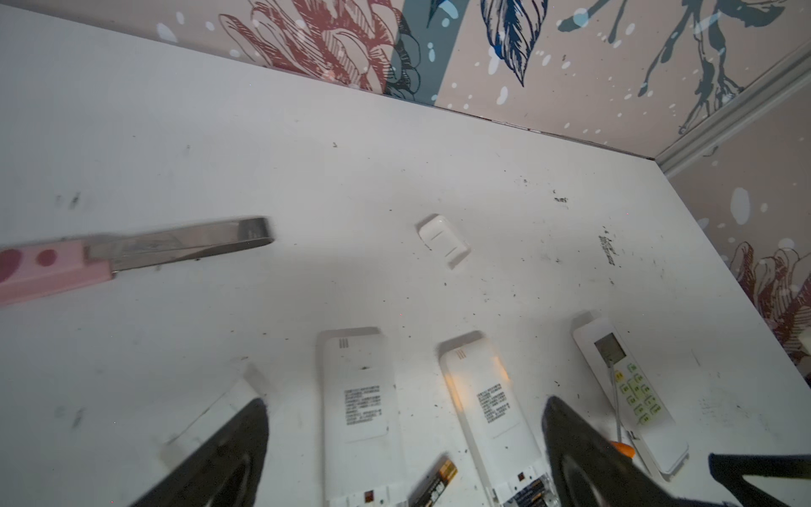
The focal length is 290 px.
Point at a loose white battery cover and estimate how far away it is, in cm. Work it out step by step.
Position in the image: (442, 239)
Endpoints: (425, 220), (463, 259)
Span in the image = √((463 - 425)² + (259 - 220)²) = 54 px
True span ≈ 5.9 cm
Depth = focal length · true span / span in the image = 290 · 5.9 / 54 = 31.7 cm
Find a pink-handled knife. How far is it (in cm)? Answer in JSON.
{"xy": [131, 252], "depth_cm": 20.3}
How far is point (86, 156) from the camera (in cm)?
24.1
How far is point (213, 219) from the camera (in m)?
0.25
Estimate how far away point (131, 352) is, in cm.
19.1
